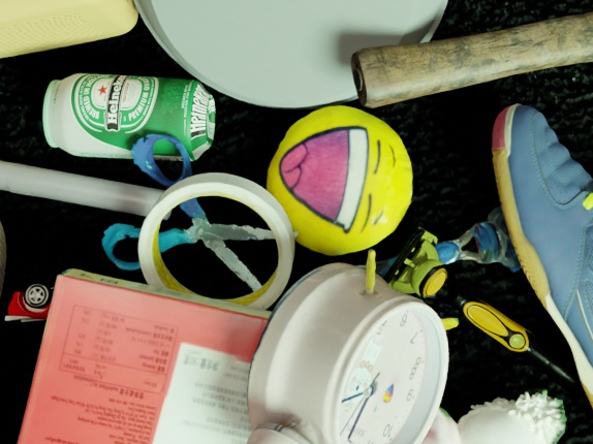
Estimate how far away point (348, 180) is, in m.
0.579
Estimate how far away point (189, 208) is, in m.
0.581
